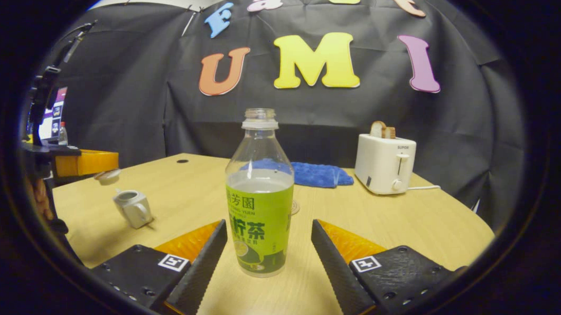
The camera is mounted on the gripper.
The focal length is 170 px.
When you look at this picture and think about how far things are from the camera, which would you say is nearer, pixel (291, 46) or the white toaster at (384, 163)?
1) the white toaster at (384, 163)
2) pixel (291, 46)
1

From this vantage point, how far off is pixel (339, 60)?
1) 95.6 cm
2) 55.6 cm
2

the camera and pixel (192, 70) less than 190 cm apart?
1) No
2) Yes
2

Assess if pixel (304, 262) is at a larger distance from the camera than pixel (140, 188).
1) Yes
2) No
2

